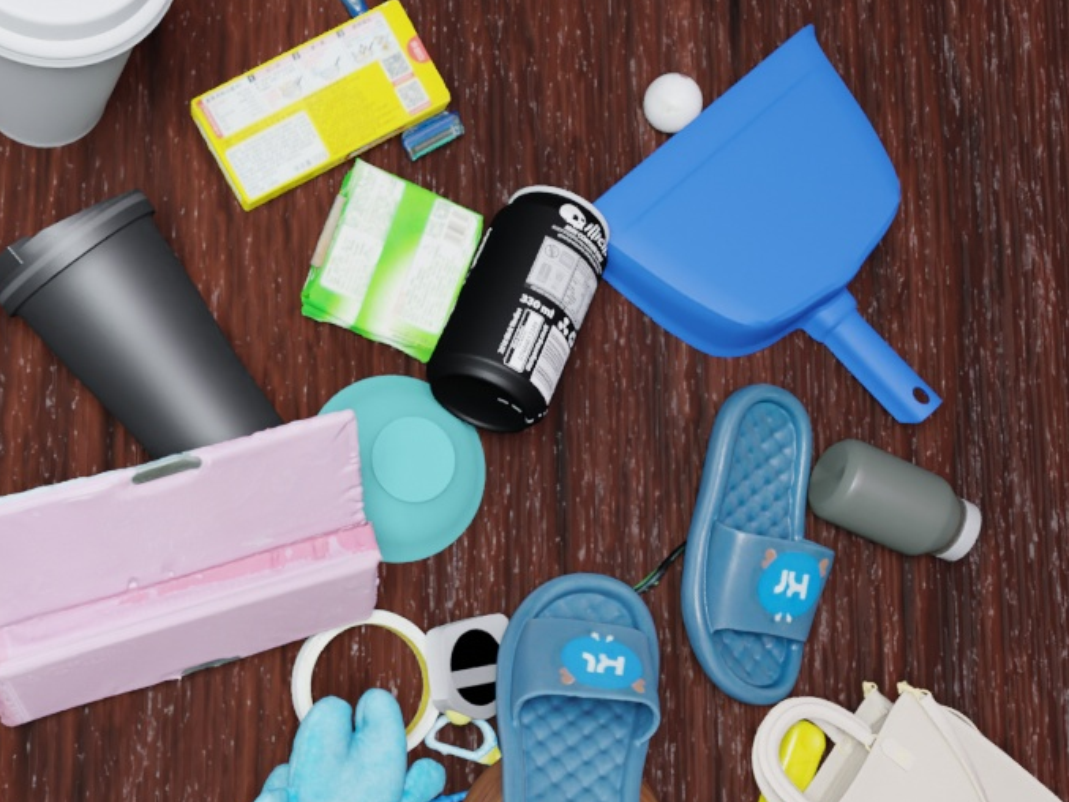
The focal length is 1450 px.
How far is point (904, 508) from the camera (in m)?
0.964
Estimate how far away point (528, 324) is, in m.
0.880
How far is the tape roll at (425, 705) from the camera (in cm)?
90.4
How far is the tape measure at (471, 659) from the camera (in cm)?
91.2
